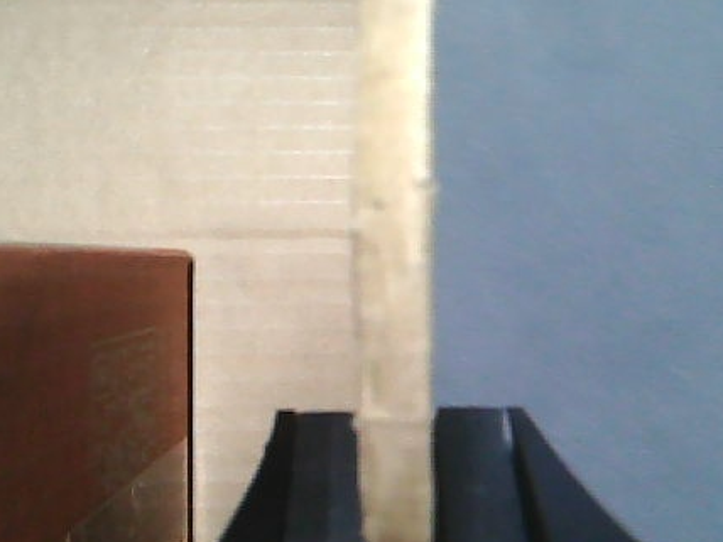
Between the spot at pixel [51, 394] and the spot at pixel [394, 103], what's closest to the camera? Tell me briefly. The spot at pixel [394, 103] sits closer.
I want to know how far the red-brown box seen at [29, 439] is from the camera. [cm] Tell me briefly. I'd say 15.5 cm.
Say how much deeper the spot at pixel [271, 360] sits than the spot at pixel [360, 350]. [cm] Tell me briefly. Just about 19.0 cm.
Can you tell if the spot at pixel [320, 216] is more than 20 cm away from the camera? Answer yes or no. Yes.
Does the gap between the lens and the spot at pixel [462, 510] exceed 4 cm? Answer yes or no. Yes.
